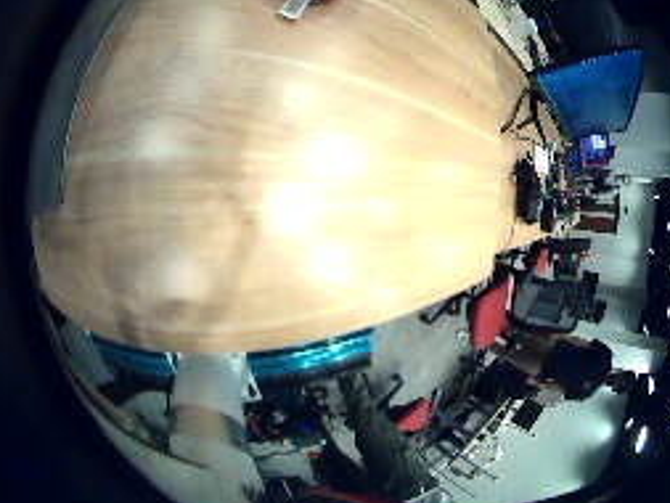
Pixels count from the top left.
Is the counter at (x=276, y=199) nearer the camera than the point at (x=475, y=152), or is it the reverse?
the counter at (x=276, y=199)
Estimate depth: the point at (x=327, y=183). Roughly is fine.
20cm
